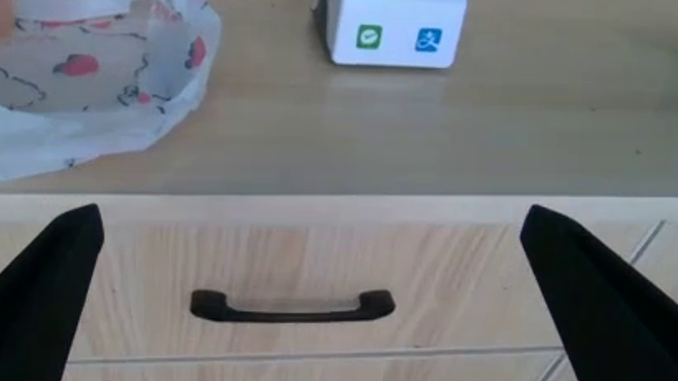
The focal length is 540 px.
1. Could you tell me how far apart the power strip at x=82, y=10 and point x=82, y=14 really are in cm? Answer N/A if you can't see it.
N/A
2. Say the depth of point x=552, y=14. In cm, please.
57.2 cm
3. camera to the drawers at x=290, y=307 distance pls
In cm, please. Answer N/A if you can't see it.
33.1 cm
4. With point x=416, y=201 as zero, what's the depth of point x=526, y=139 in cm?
7.1 cm
